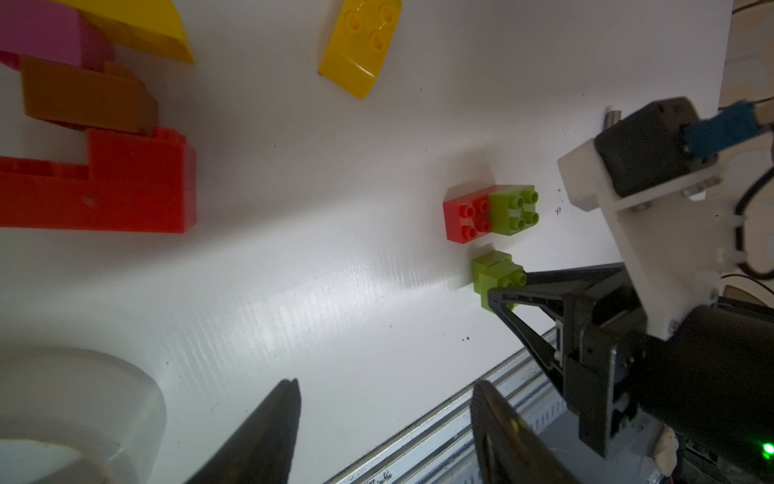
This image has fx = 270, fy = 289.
[request] Are the jaws nearer the long red brick near (125, 188) or the yellow brick near (359, 45)?
[A] the yellow brick [B] the long red brick
[reply] [B] the long red brick
[request] How much reach is still needed along the approach axis to get level with the brown brick near (83, 95)?
[A] 5 cm [B] 10 cm
[reply] [A] 5 cm
[request] What would it take, sideways and vertically, for the arm to point at the brown brick near (83, 95)?
[A] left 12 cm, then up 9 cm [B] right 12 cm, then down 9 cm [C] right 12 cm, then up 9 cm [D] left 12 cm, then down 9 cm
[reply] [A] left 12 cm, then up 9 cm
